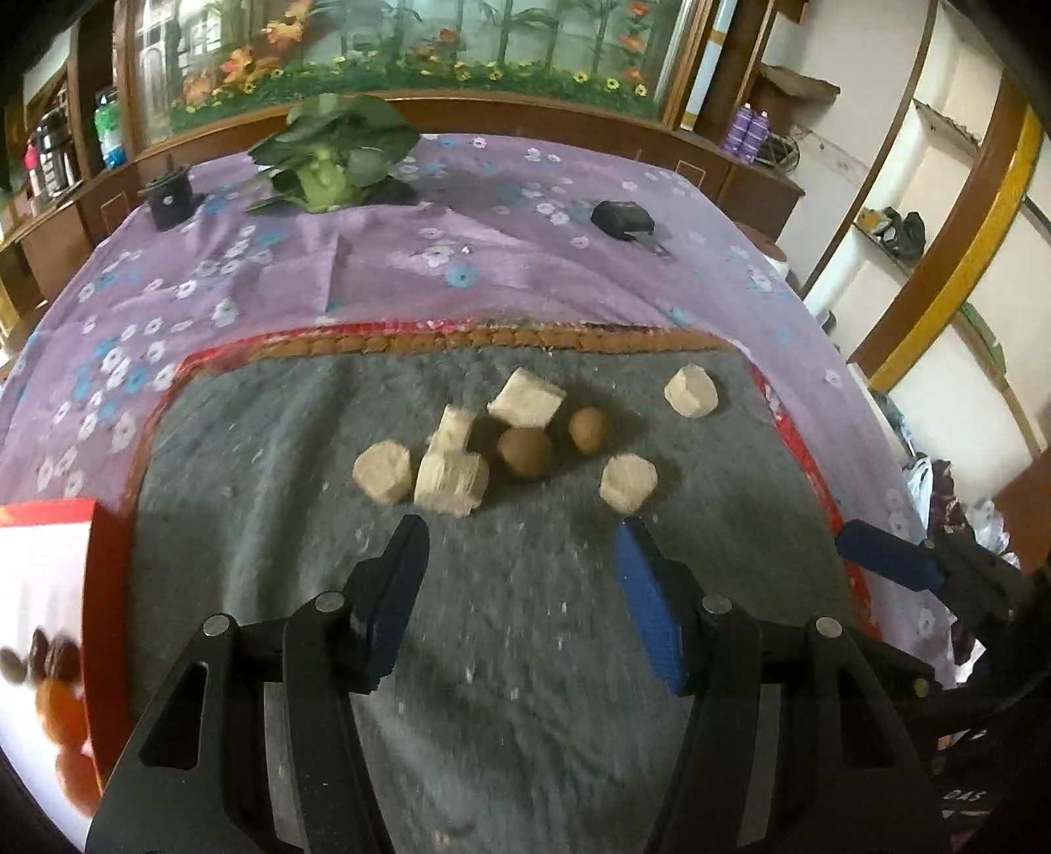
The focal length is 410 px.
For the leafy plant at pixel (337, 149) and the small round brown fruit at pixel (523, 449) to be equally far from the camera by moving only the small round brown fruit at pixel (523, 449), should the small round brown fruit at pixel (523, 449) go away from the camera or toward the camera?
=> away from the camera
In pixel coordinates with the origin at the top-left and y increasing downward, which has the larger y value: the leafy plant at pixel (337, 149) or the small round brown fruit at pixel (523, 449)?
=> the small round brown fruit
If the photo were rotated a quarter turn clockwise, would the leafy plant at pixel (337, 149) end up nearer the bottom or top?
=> top
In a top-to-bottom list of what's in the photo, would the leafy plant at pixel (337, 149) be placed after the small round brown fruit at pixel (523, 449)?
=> no
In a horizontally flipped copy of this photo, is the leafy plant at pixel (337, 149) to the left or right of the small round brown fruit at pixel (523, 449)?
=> right
